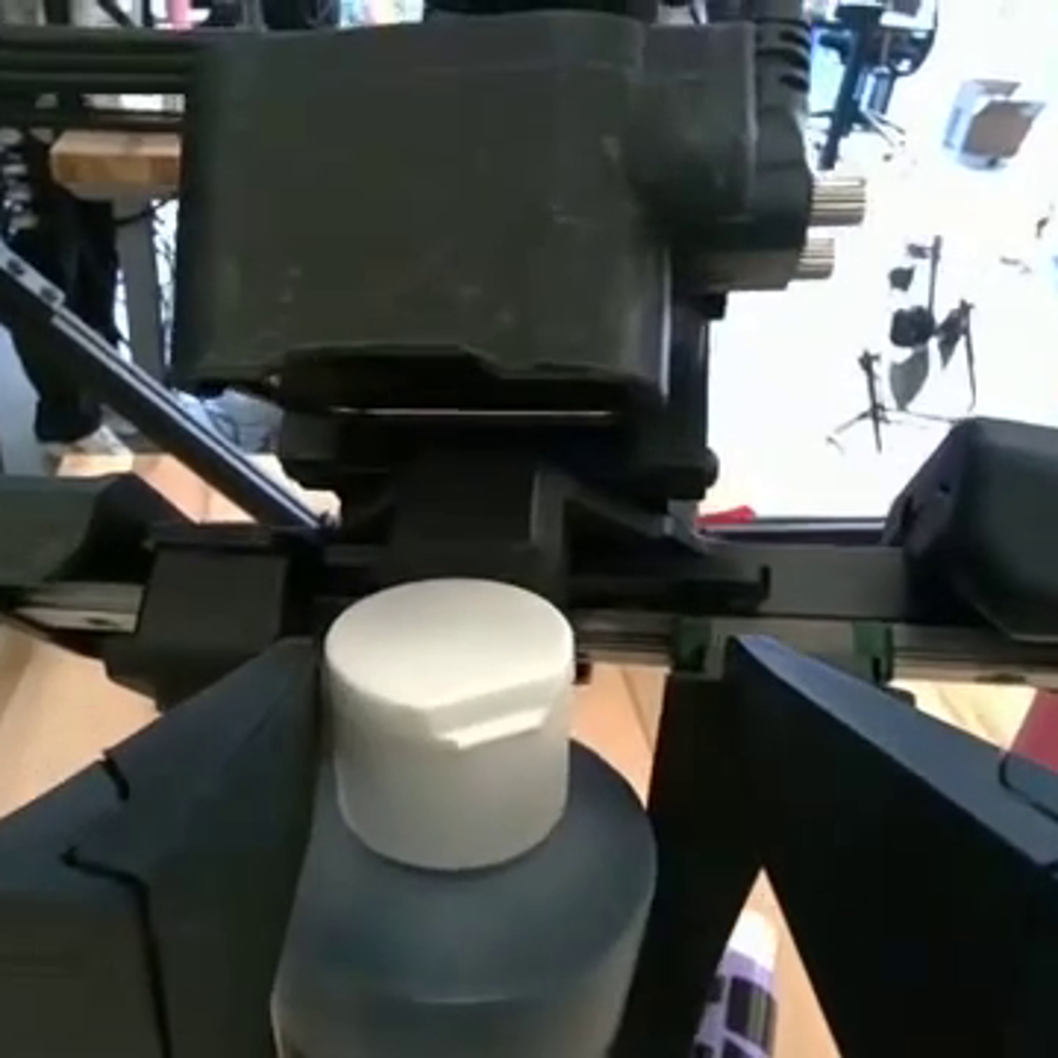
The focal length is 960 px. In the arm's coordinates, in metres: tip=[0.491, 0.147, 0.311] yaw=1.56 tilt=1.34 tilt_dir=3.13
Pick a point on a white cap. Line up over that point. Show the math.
White cap: pixel (448, 648)
Spot straight below the gripper: (546, 683)
Error right in the image: about -0.011 m
Error up in the image: about -0.008 m (measured parallel to the ground, though from here the point appears above the landing spot)
Image right, in the arm's axes = (cos(yaw), sin(yaw)) = (cos(1.56), sin(1.56)) = (0.011, 1.000)
Image up, in the arm's axes = (-sin(yaw), cos(yaw)) = (-1.000, 0.011)
Move = error right * image right + error up * image up = -0.011 * (0.011, 1.000) + (-0.008) * (-1.000, 0.011) = (0.008, -0.011) m
Target = tip + move = (0.491, 0.147) + (0.008, -0.011) = (0.499, 0.136) m
Length of the move = sqrt(0.008^2 + (-0.011)^2) = 0.014 m
Lined up already (within 0.02 m)? 0.014 < 0.02, so yes
